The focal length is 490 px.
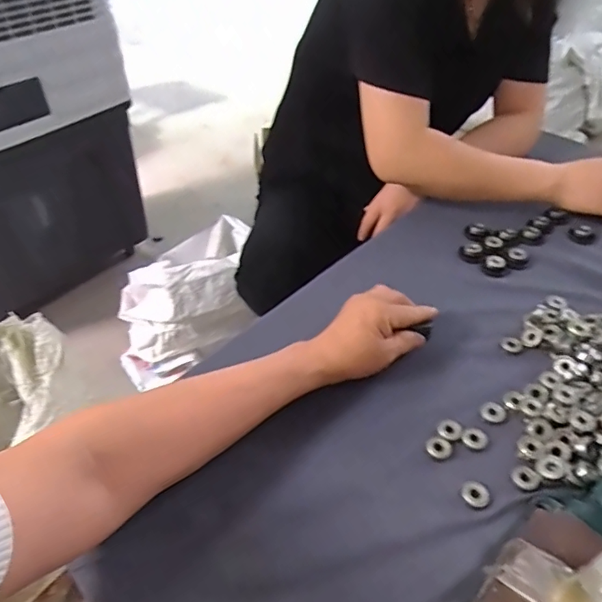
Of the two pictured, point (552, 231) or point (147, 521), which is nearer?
point (147, 521)

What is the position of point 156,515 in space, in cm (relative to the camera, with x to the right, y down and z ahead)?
(-11.1, 16.4, 37.8)

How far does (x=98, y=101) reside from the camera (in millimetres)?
1117

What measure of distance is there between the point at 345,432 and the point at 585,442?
0.21m

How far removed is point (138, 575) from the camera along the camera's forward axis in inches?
13.80

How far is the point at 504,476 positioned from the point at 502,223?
41.4 cm

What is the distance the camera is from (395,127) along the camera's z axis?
64.8cm

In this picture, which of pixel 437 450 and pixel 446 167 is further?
pixel 446 167

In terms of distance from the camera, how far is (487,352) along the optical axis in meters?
0.52

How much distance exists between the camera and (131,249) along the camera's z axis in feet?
4.91

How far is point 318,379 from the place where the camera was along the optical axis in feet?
1.46

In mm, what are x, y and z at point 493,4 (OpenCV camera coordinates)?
(293, -451, 750)

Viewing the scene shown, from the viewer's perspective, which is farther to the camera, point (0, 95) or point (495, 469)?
point (0, 95)

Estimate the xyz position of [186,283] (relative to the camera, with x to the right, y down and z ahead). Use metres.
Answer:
(-0.215, -0.032, 0.925)

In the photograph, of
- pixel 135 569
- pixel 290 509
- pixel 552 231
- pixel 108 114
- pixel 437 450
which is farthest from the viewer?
pixel 108 114

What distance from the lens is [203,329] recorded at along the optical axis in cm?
99.2

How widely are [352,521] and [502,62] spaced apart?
2.487 feet

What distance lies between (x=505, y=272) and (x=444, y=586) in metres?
0.40

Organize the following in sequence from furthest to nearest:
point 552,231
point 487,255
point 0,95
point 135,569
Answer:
point 0,95 → point 552,231 → point 487,255 → point 135,569

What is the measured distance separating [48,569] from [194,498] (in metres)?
0.11

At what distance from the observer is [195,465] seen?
0.39 m

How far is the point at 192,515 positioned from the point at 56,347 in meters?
0.22

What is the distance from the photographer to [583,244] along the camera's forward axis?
0.68m
